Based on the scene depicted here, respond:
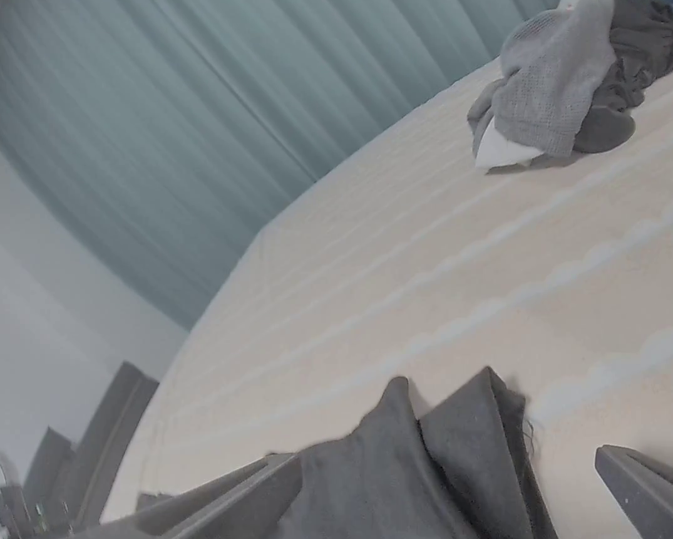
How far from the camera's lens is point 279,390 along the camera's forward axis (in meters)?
0.351

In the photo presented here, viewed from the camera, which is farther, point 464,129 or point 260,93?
point 260,93

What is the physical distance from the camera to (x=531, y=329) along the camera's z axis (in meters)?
0.162

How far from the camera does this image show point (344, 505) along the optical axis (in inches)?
6.70

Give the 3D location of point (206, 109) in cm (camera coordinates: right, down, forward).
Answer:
(-68.5, -78.7, 158.9)

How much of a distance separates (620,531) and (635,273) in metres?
0.133

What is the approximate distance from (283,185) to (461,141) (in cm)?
134.5

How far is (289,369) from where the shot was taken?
369 mm

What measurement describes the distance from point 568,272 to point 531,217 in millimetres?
77

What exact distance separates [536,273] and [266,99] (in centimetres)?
160.0

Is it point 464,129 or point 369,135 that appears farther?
point 369,135

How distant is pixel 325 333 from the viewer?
357 mm

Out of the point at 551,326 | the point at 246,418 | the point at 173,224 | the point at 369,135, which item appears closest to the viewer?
the point at 551,326

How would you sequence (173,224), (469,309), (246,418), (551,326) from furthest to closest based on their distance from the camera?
(173,224), (246,418), (469,309), (551,326)

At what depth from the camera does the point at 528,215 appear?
0.762ft

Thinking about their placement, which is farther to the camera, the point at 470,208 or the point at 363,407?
the point at 470,208

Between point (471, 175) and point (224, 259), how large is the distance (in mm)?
2000

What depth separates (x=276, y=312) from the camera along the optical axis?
545 mm

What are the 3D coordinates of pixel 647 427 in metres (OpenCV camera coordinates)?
(0.122, 0.065, 0.081)

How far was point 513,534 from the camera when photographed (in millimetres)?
90

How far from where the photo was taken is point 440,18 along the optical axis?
3.636 feet

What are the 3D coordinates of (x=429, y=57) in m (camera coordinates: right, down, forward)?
(0.336, -0.900, 1.203)

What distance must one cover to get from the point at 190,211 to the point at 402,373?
2.040m
